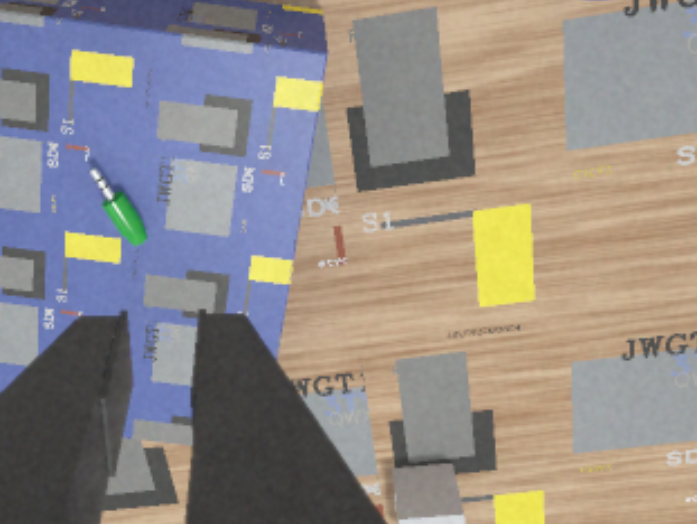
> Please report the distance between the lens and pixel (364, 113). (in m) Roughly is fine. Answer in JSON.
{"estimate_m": 0.40}
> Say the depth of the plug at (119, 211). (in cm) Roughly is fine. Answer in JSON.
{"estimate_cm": 34}
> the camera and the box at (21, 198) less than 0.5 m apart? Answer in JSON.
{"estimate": true}
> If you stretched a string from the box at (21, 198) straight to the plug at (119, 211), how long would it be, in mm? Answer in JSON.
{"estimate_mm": 41}
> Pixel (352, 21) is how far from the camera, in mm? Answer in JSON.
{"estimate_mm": 377}
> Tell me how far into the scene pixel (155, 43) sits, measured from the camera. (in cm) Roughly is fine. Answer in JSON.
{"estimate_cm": 31}
